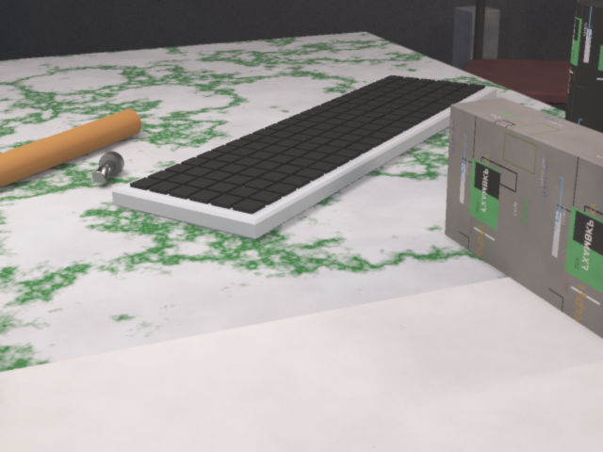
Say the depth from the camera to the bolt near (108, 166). Roughly 65.9 cm from the viewpoint.
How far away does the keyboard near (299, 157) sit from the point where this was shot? Depth: 66.0 cm.
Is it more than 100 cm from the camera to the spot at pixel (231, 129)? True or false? False.
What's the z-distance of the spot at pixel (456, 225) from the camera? Approximately 52.9 cm.
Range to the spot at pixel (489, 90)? About 86.1 cm from the camera.
